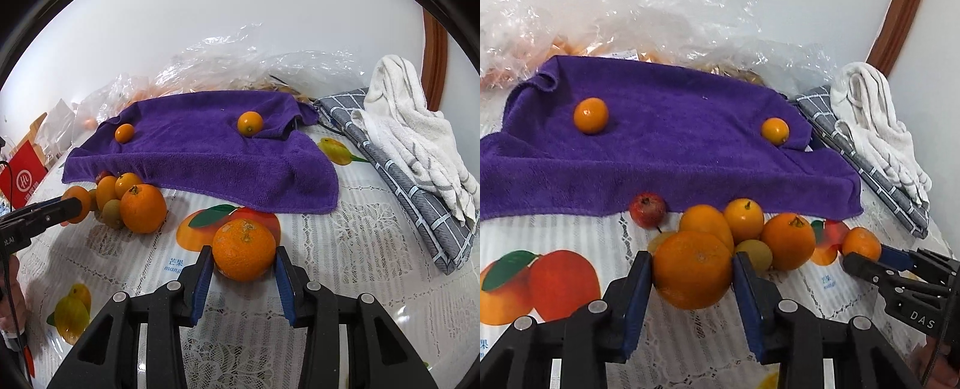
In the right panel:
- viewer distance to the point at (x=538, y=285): 10.8 cm.
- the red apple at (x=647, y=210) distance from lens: 15.3 cm.
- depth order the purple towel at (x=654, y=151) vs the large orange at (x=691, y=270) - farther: The purple towel.
